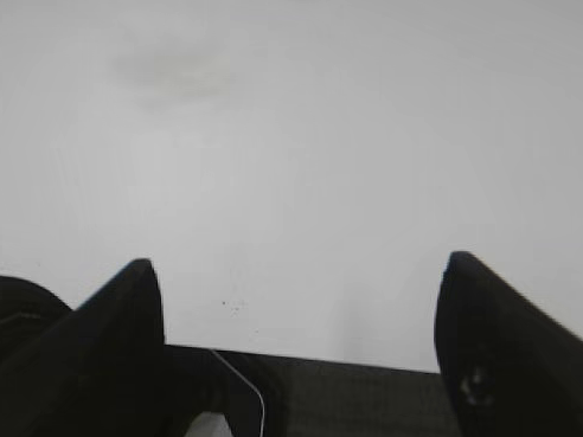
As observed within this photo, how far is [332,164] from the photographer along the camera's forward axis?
30.1 centimetres

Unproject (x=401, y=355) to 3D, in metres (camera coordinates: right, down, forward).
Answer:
(0.054, 0.068, 0.291)

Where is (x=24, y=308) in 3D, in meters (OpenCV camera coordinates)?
(-0.135, 0.045, 0.304)

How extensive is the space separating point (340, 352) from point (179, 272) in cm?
9.0

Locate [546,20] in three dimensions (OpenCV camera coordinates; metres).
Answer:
(0.136, -0.105, 0.301)

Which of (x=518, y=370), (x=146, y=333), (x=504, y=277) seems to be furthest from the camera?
(x=504, y=277)

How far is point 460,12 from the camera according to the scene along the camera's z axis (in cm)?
30.4

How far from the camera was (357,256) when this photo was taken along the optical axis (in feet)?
0.97

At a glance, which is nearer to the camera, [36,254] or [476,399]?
[476,399]

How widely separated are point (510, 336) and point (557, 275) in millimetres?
228

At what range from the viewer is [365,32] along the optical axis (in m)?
0.30

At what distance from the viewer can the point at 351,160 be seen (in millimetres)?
300

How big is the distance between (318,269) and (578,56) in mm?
177

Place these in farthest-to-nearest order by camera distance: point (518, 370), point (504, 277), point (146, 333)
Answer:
1. point (504, 277)
2. point (146, 333)
3. point (518, 370)

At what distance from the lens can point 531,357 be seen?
82 millimetres

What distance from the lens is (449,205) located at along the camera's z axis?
0.972ft

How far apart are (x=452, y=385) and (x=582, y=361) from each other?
0.120 ft

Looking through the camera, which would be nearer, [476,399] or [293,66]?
[476,399]

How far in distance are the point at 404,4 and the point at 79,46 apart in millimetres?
175

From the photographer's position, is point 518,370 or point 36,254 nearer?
point 518,370

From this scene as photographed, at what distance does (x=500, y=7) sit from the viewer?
11.92 inches

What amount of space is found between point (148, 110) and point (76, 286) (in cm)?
9.7

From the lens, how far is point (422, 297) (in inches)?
11.54
